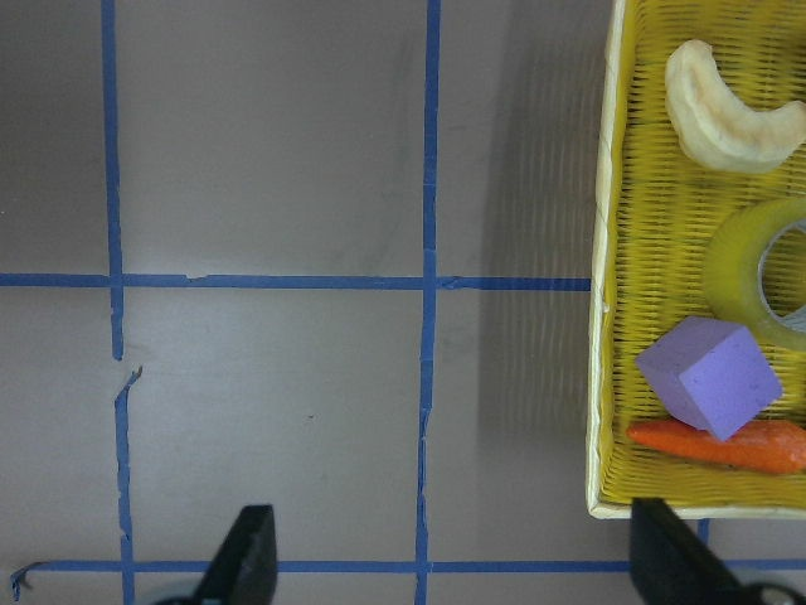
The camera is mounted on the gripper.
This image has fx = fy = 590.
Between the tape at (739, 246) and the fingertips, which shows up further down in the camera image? the fingertips
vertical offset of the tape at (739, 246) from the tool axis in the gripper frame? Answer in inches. 2.8 up
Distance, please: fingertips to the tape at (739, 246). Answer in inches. 14.1
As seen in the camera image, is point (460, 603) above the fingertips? no
